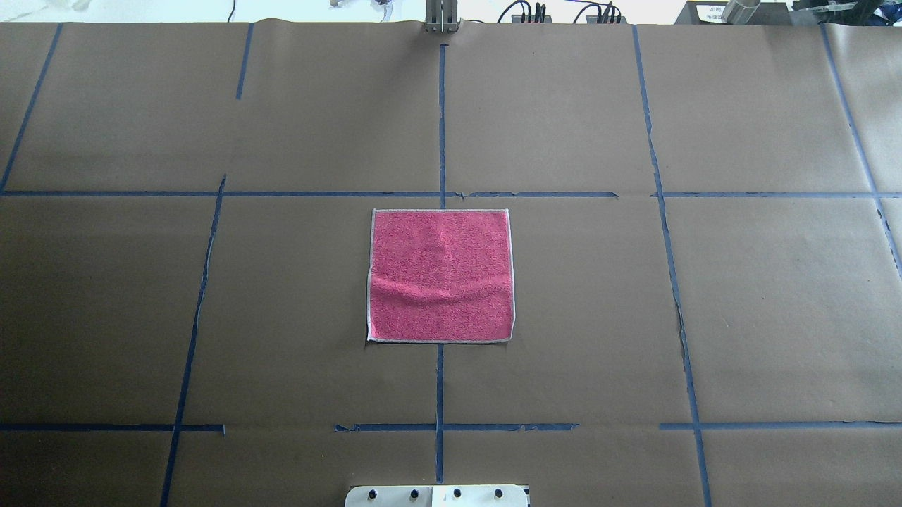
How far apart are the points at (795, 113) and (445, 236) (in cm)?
73.9
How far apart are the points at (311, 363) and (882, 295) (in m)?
0.964
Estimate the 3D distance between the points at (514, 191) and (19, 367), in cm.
85.4
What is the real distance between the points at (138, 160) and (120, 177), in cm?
4.3
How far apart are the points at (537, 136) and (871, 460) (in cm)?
74.1
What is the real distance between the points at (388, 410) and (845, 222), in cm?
87.0
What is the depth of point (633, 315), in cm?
82.2
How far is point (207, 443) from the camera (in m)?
0.742
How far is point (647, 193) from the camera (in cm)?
89.9
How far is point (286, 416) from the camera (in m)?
0.760
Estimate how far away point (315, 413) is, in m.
0.762
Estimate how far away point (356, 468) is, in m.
0.734
